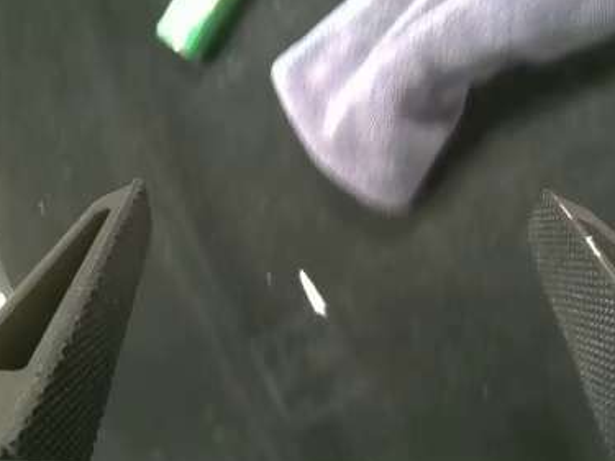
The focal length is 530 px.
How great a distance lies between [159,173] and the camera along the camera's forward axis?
0.310 m

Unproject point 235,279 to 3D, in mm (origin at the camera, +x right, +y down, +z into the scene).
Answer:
(-39, 26, 284)

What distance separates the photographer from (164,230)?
30.6 cm

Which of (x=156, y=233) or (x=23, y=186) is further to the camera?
(x=23, y=186)

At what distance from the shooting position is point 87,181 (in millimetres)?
334

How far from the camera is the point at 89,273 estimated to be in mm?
98

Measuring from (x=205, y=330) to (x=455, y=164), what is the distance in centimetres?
15.6

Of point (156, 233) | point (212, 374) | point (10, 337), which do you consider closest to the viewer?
point (10, 337)

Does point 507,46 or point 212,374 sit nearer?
point 507,46

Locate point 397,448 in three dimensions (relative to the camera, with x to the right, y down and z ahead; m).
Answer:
(0.041, 0.099, 0.241)

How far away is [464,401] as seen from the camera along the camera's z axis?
0.230 metres

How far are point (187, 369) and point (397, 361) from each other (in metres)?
0.119

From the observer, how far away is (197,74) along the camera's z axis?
11.91 inches

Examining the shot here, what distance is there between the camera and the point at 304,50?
24.2 cm

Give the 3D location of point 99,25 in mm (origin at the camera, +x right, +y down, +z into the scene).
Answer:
(-133, -131, 337)

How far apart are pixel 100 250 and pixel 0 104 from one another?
0.339m

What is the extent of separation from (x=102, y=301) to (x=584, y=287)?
93 millimetres

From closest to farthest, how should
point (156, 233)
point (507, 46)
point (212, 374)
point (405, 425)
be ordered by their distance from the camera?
1. point (507, 46)
2. point (405, 425)
3. point (212, 374)
4. point (156, 233)

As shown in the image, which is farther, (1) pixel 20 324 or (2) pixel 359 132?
(2) pixel 359 132

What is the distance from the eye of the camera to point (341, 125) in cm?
22.1

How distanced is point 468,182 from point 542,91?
4.8 cm

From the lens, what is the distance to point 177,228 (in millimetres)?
302

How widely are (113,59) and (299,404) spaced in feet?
0.770
